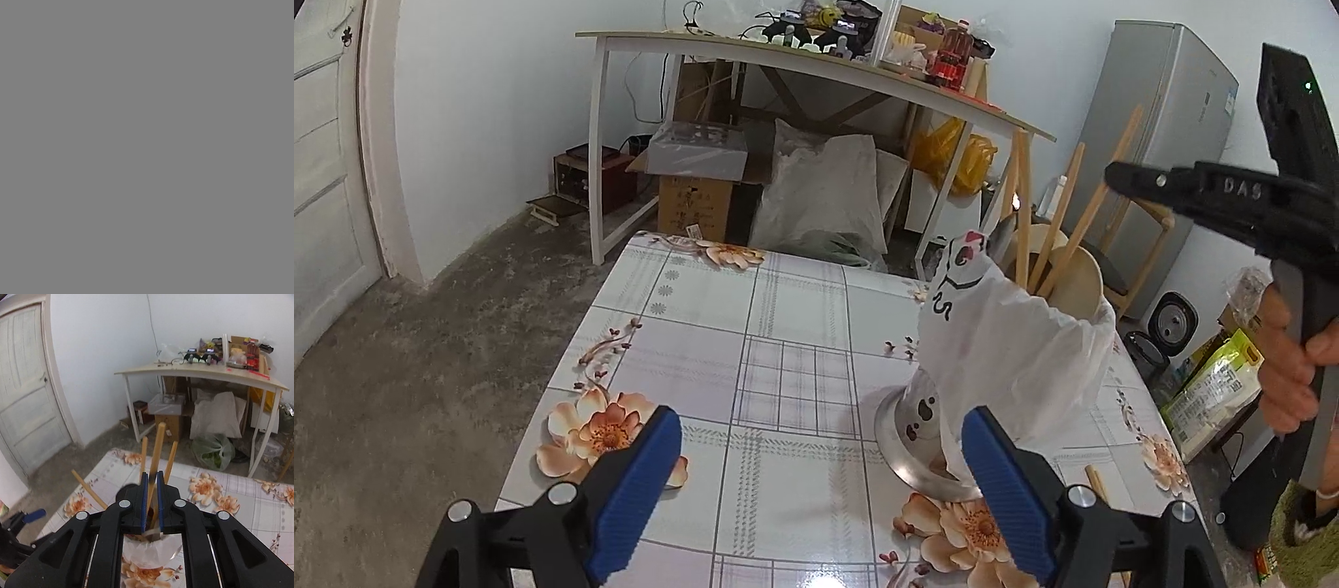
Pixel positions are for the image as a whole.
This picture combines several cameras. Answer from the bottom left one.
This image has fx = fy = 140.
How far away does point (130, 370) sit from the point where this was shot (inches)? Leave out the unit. 37.0
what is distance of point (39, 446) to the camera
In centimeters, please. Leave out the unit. 126.9
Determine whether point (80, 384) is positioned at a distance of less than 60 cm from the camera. no
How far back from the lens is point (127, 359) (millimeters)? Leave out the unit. 1634
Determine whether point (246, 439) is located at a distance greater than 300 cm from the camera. no
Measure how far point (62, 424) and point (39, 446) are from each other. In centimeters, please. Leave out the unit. 39.7
